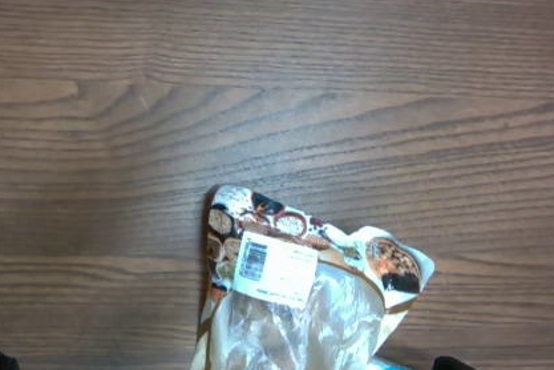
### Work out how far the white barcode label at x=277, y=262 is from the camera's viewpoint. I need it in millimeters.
271 mm

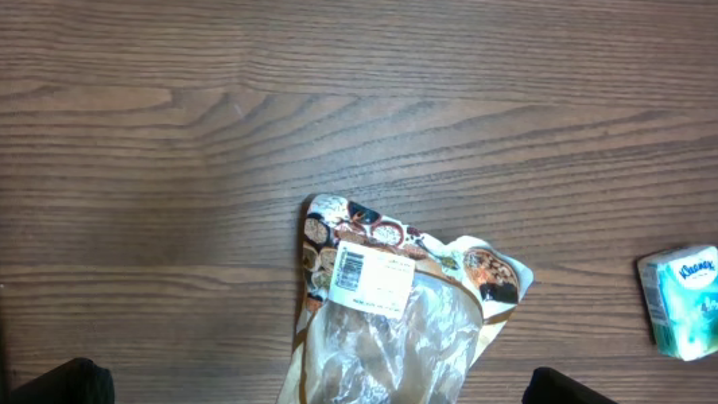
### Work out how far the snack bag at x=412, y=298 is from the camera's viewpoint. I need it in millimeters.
271 mm

